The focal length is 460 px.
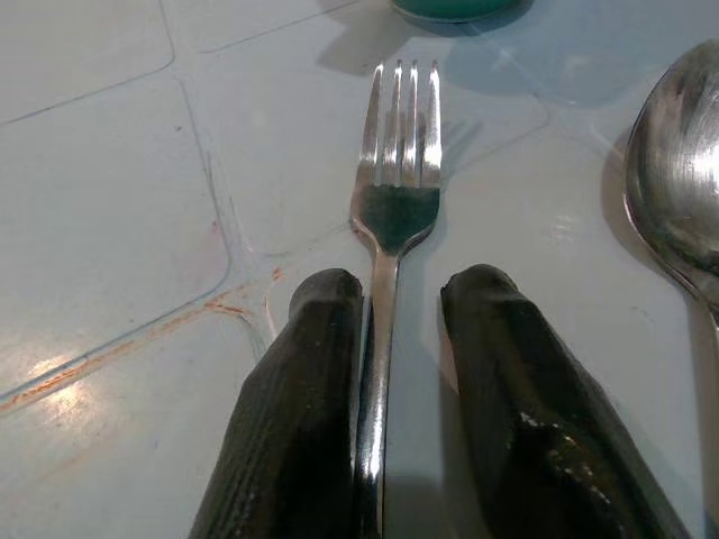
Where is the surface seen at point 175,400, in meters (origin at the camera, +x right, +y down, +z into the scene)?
(-0.038, 0.029, 0.095)

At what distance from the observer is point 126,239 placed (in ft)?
0.394

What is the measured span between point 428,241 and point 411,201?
12mm

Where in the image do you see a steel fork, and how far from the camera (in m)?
[399,168], 0.124 m

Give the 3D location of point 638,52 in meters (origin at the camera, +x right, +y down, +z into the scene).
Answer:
(0.094, -0.070, 0.153)

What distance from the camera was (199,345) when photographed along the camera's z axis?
102 millimetres

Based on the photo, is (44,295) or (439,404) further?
(44,295)

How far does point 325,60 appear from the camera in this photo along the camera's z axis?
0.159 m

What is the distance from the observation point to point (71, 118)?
15.0 cm

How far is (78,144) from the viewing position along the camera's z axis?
0.467 feet

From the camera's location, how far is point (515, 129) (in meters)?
0.135

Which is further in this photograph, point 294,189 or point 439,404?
point 294,189

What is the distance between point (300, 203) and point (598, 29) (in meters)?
0.126

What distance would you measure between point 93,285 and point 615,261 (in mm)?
127

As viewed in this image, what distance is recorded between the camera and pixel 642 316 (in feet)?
0.325

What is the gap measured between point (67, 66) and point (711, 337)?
8.41 inches

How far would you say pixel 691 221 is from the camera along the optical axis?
0.318ft

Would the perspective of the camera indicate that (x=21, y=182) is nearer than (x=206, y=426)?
No
